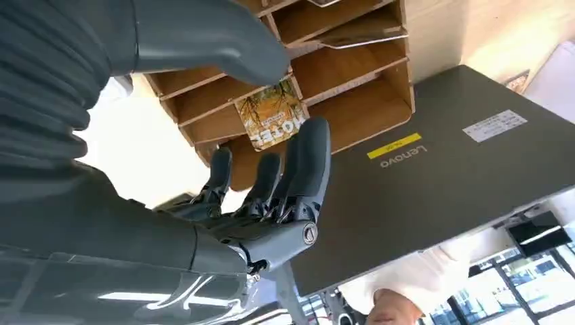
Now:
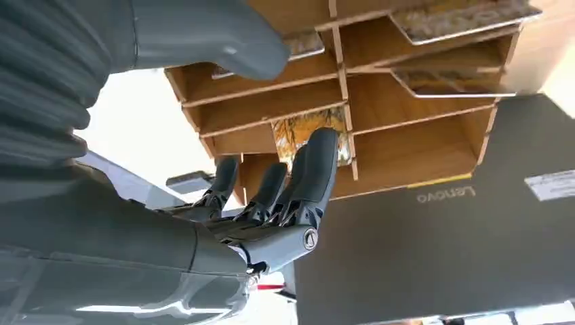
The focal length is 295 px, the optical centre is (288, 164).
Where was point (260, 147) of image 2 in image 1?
[231, 130]
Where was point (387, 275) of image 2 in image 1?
[367, 230]
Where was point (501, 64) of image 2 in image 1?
[399, 24]
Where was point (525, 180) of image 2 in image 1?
[463, 130]
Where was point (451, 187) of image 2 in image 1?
[407, 150]
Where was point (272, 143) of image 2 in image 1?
[241, 125]
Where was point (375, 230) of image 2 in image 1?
[350, 198]
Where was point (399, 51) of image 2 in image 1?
[320, 24]
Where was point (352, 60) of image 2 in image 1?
[287, 37]
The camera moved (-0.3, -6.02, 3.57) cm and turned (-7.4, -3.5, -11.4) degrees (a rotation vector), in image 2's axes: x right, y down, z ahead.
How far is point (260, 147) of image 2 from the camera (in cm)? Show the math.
Same point in image 1: (231, 130)
Lens distortion: small
With the camera's turn undone = (231, 130) rotated by (7.4, 3.5, 11.4) degrees = (260, 82)
Parallax in y = 82 - 147 = -65 px
Pixels from centre = 82 - 164 = -82 px
Depth = (focal length * move down - pixels from centre * move ahead) / parallax = (295 * (-6.02) - (-82) * 3.57) / (-65) = (-1775.9 - (-292.74)) / (-65) = -1483.16 / (-65) = 22.8 cm
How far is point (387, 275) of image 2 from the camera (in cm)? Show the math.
Same point in image 1: (367, 230)
Lens distortion: small
With the camera's turn undone = (367, 230) rotated by (7.4, 3.5, 11.4) degrees = (374, 208)
Parallax in y = 208 - 275 = -67 px
Pixels from centre = 208 - 164 = 44 px
Depth = (focal length * move down - pixels from centre * move ahead) / parallax = (295 * (-6.02) - 44 * 3.57) / (-67) = (-1775.9 - 157.08) / (-67) = -1932.98 / (-67) = 28.9 cm
